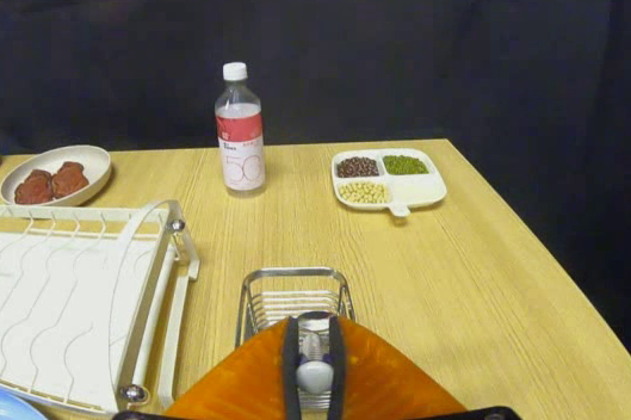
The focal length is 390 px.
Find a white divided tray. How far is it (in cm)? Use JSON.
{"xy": [390, 179], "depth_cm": 51.7}
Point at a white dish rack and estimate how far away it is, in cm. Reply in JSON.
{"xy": [25, 301], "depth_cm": 29.3}
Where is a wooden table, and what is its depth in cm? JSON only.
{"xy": [490, 301], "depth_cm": 32.4}
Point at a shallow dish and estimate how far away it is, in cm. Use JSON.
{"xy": [56, 175], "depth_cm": 52.3}
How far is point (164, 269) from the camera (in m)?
0.35
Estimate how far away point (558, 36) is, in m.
0.62
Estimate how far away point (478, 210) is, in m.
0.47
